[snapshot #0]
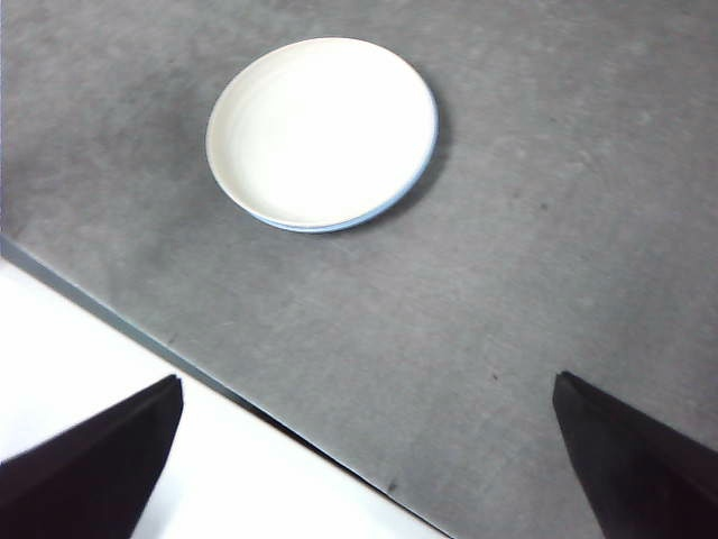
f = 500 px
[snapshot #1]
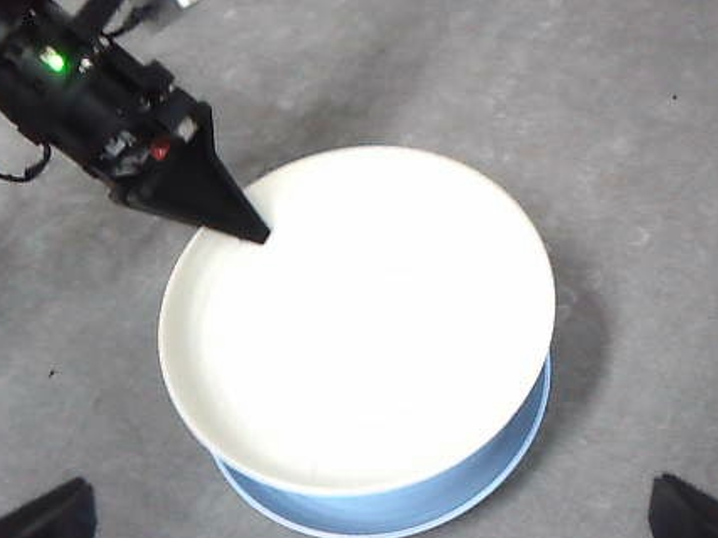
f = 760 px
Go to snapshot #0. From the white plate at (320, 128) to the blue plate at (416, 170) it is 114 mm.
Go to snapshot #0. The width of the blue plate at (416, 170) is 200 mm.
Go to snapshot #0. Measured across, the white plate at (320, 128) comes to 200 mm.
